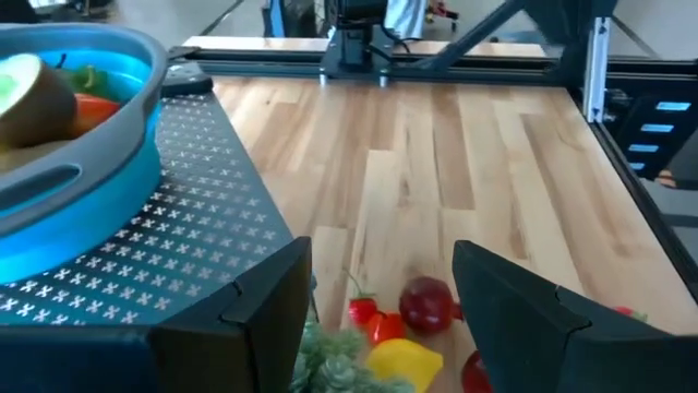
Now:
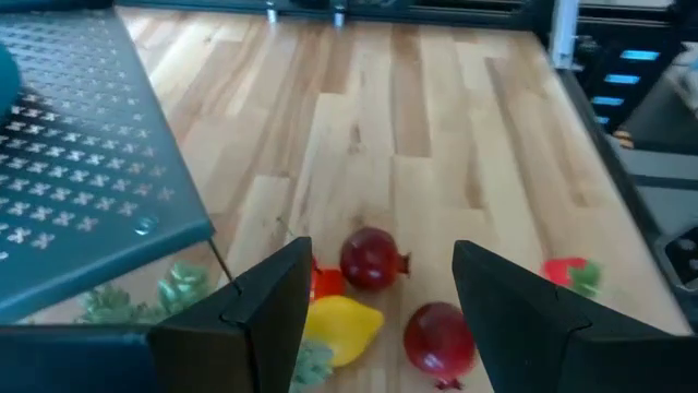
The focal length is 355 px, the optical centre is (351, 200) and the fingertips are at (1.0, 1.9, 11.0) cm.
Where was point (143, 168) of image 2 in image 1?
[249, 215]
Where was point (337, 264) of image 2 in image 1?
[397, 309]
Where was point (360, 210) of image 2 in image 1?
[413, 259]
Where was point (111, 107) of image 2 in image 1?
[218, 167]
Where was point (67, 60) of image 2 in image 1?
[179, 129]
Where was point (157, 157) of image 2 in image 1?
[258, 206]
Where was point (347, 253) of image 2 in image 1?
[406, 299]
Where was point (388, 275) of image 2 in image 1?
[445, 320]
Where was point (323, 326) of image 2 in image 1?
[388, 366]
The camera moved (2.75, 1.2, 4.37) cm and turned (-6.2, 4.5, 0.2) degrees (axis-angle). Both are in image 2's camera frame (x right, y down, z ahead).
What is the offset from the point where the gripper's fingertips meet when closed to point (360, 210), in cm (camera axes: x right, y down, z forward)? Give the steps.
Same point in image 1: (413, 259)
Lens distortion: small
Corrected for the turn = (413, 259) rotated by (6.2, -4.5, -0.2) degrees = (384, 219)
Parallax in x = 384 − 360 = 24 px
Pixels from centre = 384 − 351 = 33 px
Depth = (focal length × move right − pixels from centre × move ahead) ÷ parallax = (355 × 2.75 − 33 × 4.37) ÷ 24 = (976.25 − 144.21) ÷ 24 = 832.04 ÷ 24 = 34.7 cm
Right of the camera = (x − centre x) × depth ÷ focal length = (360 − 351) × 34.7 ÷ 355 = 0.9 cm
Down from the camera = (y − centre y) × depth ÷ focal length = (210 − 200) × 34.7 ÷ 355 = 1.0 cm
From the fingertips = (right, down, depth) − fingertips = (0.9, 1.0, 34.7) − (1.0, 1.9, 11.0) = (-0.1, -0.9, 23.7) cm
Would the fingertips close on that exact spot? no
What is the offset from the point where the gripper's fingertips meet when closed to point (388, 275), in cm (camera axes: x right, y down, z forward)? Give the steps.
Same point in image 1: (445, 320)
Lens distortion: small
Corrected for the turn = (445, 320) rotated by (6.2, -4.5, -0.2) degrees = (414, 277)
Parallax in x = 414 − 388 = 26 px
Pixels from centre = 414 − 351 = 63 px
Depth = (focal length × move right − pixels from centre × move ahead) ÷ parallax = (355 × 2.75 − 63 × 4.37) ÷ 26 = (976.25 − 275.31) ÷ 26 = 700.94 ÷ 26 = 27.0 cm
Right of the camera = (x − centre x) × depth ÷ focal length = (388 − 351) × 27.0 ÷ 355 = 2.8 cm
Down from the camera = (y − centre y) × depth ÷ focal length = (275 − 200) × 27.0 ÷ 355 = 5.7 cm
From the fingertips = (right, down, depth) − fingertips = (2.8, 5.7, 27.0) − (1.0, 1.9, 11.0) = (1.8, 3.8, 16.0) cm
Would the fingertips close on that exact spot? no
